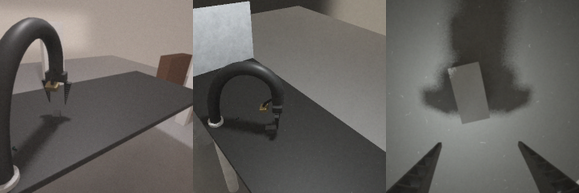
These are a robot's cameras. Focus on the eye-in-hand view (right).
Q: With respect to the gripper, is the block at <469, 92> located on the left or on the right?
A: left
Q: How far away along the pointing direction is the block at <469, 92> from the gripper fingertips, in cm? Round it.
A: 3 cm
